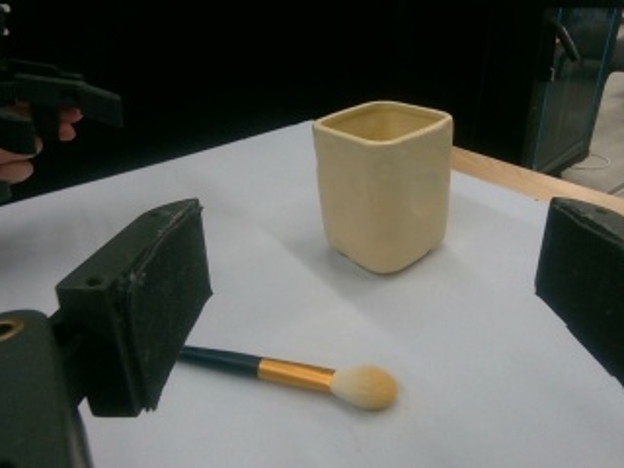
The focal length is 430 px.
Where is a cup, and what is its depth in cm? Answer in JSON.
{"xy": [383, 182], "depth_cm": 28.2}
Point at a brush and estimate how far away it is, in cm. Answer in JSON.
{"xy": [307, 375], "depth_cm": 24.1}
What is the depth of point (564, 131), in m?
1.879
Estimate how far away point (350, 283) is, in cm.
32.7
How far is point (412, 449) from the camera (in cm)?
20.9
